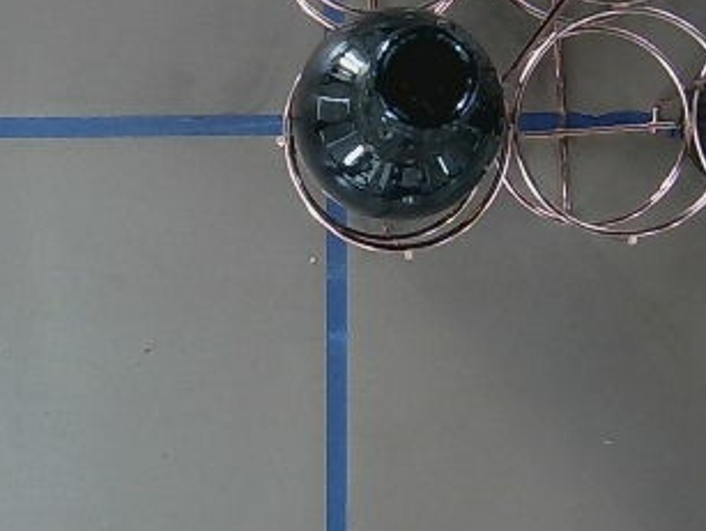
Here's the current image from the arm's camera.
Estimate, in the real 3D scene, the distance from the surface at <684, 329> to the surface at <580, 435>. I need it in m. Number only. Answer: 0.073
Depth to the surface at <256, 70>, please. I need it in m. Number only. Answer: 0.511
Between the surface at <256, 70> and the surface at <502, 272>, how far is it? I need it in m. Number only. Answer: 0.155
